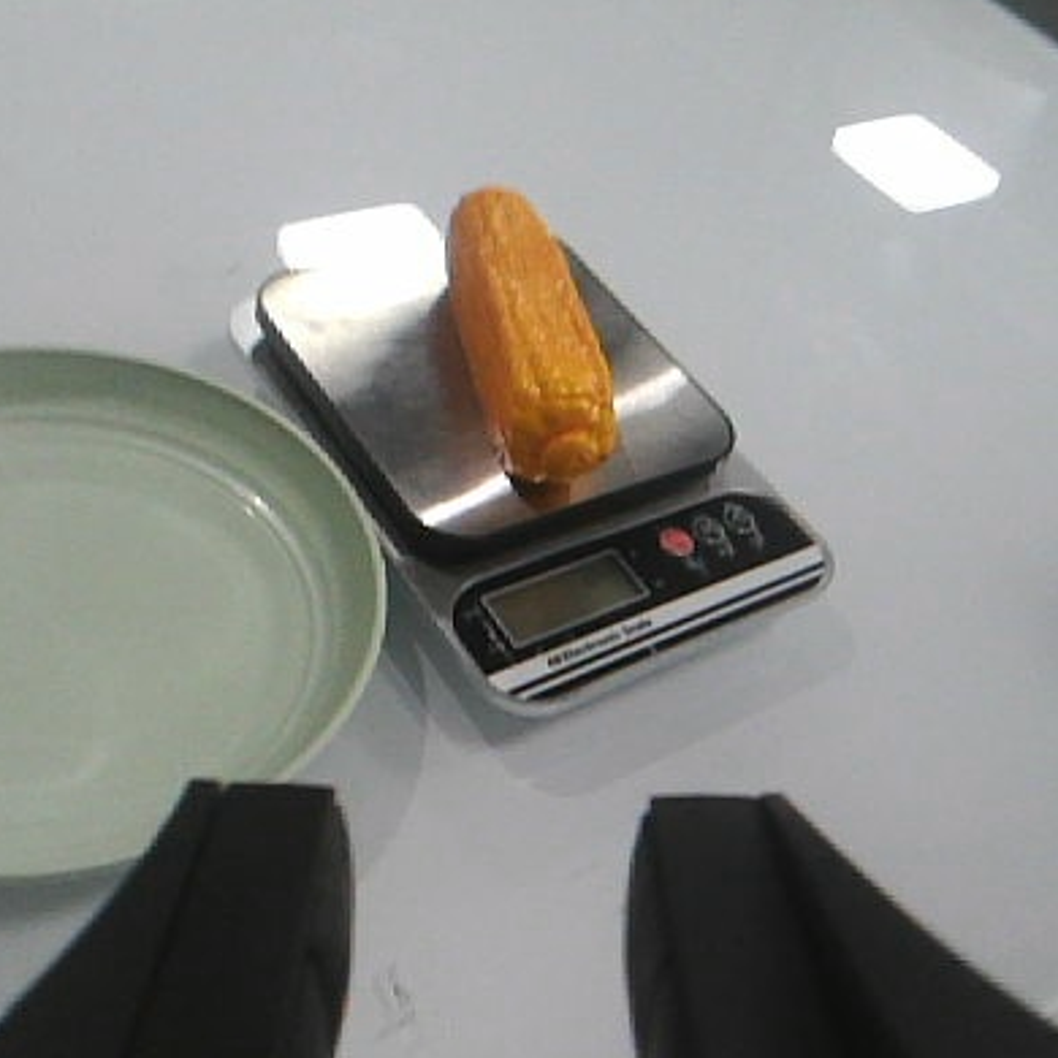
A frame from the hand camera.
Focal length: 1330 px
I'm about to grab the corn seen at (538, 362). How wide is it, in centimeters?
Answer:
About 4.1 cm
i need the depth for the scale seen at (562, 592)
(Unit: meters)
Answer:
About 0.428 m
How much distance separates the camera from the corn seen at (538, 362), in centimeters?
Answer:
About 41.8 cm
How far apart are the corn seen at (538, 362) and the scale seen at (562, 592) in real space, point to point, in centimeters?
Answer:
About 7.4 cm
